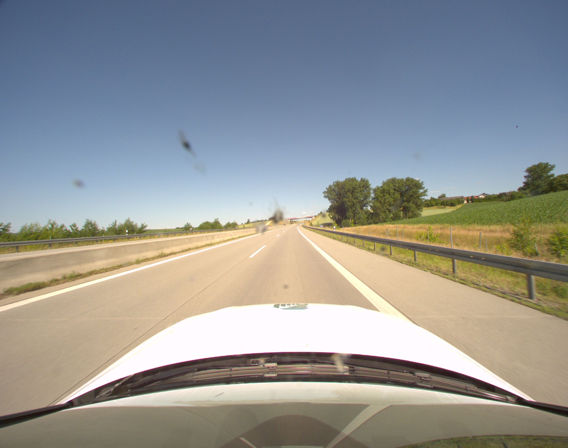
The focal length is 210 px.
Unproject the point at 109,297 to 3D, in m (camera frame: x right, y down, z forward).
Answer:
(-3.82, 1.59, 4.55)

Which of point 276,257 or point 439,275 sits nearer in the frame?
point 439,275

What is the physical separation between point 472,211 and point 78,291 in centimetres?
7498

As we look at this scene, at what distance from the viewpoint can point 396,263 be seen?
8.09m

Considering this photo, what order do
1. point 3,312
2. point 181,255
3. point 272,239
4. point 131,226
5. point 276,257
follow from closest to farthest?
point 3,312 → point 276,257 → point 181,255 → point 272,239 → point 131,226

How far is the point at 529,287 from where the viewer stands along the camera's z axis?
14.2ft

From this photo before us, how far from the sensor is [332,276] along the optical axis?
6157 mm

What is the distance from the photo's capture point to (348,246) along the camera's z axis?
14547 mm

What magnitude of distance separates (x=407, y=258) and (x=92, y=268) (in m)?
11.9

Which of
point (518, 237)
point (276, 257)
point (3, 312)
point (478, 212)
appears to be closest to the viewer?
point (3, 312)

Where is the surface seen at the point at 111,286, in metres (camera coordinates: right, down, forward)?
(-4.58, 1.62, 5.51)

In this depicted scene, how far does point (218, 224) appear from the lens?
6189cm

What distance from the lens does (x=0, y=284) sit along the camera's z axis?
191 inches

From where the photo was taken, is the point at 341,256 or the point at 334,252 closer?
the point at 341,256

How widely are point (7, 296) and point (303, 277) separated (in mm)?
6888

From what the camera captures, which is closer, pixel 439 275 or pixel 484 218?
pixel 439 275

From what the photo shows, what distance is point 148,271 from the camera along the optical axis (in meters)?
7.28

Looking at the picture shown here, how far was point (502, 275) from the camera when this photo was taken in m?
6.12

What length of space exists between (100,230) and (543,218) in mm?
59169

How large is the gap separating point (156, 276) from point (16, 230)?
1075 inches

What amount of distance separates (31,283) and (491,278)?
12.1 metres

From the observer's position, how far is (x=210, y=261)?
30.3ft

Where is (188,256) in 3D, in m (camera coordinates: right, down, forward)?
(-5.03, 1.70, 10.73)
